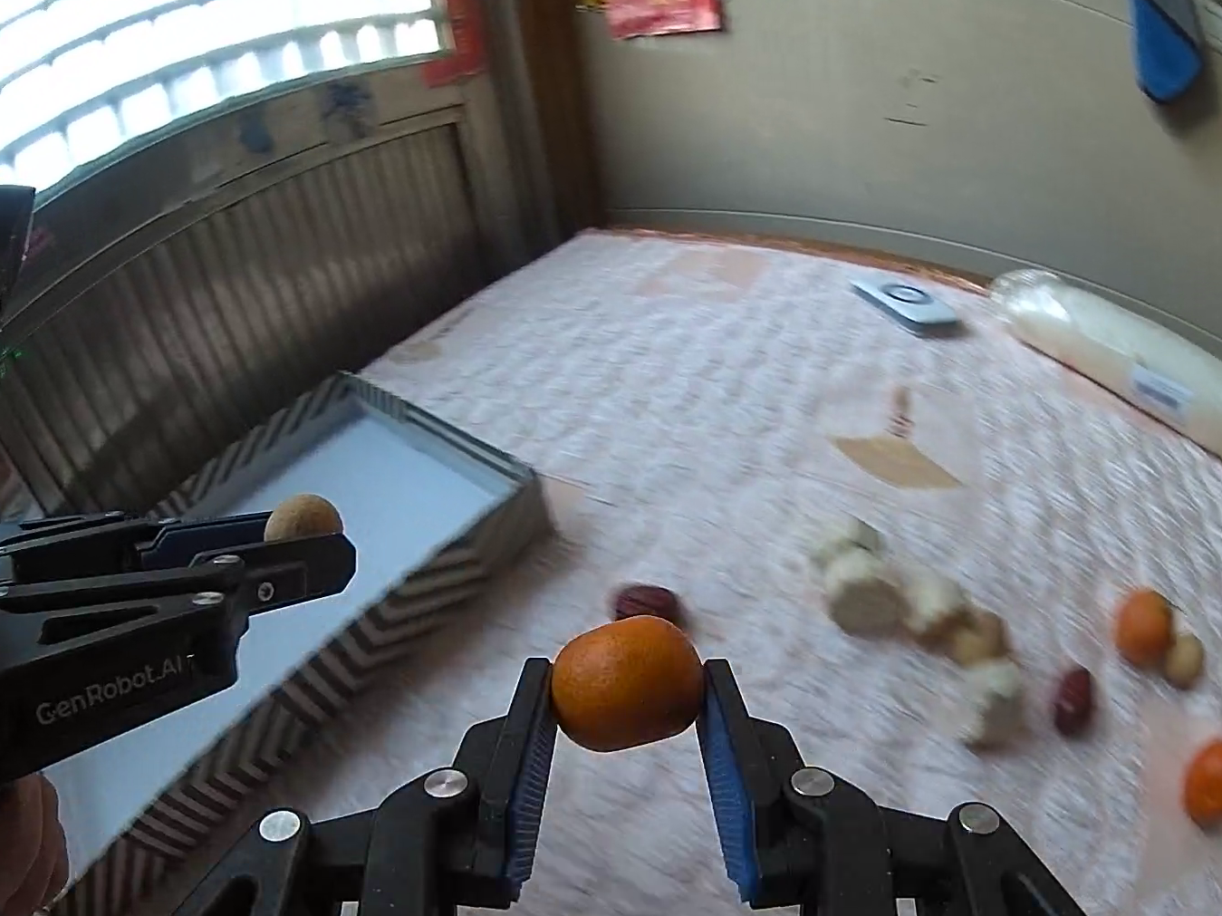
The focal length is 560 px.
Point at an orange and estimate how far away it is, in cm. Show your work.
Location: (629, 679)
Edges: (552, 703), (700, 663)
Apparent span = sqrt((700 - 552)**2 + (703 - 663)**2) = 153 px
Real span ~ 3.0 cm
Distance from the camera = focal length * real span / apparent span = 560 * 3.0 / 153 = 11.0 cm
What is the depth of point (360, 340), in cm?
55.8
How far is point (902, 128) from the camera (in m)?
0.50
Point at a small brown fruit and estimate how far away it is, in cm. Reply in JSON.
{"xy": [1076, 687], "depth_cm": 15.3}
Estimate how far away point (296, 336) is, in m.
0.48
